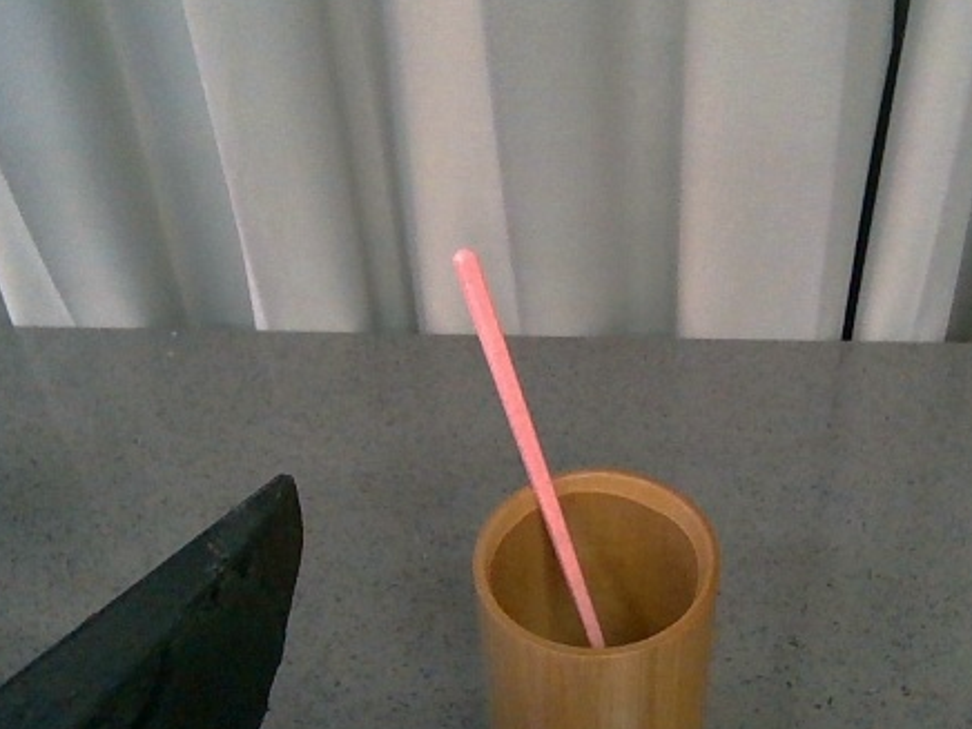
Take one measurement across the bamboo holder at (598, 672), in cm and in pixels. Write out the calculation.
Real size ≈ 7.2 cm
Edge pixels: (484, 648), (710, 648)
Apparent size = 710 - 484 = 226 px
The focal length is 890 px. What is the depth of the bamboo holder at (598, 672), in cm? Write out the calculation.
Distance = focal length × real size / apparent size = 890 × 7.2 / 226 = 28.4 cm
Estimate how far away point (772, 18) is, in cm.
52.4
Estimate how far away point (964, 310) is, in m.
0.666
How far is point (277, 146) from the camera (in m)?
0.587
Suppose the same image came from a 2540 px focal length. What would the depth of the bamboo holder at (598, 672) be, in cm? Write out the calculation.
Distance = focal length × real size / apparent size = 2540 × 7.2 / 226 = 80.9 cm
